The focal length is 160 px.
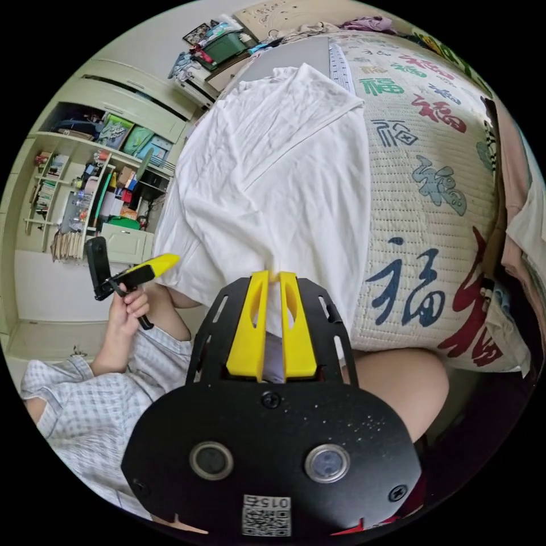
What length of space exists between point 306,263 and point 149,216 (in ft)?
10.11

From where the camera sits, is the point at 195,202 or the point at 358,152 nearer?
the point at 358,152

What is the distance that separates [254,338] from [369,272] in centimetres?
18.6

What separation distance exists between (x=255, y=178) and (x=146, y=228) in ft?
9.71

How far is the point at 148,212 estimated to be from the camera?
7.053 feet

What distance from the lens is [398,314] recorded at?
0.17 metres

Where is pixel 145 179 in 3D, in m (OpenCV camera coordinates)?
(-1.737, -1.343, 1.490)

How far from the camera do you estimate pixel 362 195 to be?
0.19m

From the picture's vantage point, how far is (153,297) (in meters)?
0.49

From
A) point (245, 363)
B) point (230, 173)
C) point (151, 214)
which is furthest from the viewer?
point (151, 214)

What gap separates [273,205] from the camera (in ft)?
0.75

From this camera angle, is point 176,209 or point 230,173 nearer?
point 230,173

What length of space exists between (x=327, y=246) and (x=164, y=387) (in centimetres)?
44.7

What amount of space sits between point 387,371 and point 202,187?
49.0cm

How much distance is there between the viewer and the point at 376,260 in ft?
0.63

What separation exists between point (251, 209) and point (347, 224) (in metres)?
0.15

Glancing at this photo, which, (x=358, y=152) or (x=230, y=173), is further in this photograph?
(x=230, y=173)

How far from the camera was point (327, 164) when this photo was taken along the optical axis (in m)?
0.20

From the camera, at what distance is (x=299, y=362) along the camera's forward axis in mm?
62

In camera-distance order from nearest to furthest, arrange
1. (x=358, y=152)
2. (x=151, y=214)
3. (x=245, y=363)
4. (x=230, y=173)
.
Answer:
(x=245, y=363)
(x=358, y=152)
(x=230, y=173)
(x=151, y=214)

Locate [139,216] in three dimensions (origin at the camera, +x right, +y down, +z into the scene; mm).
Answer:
(-2262, -1043, 2001)

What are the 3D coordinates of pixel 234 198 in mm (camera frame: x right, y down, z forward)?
(-73, -146, 263)

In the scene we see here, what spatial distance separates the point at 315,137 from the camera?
202 millimetres
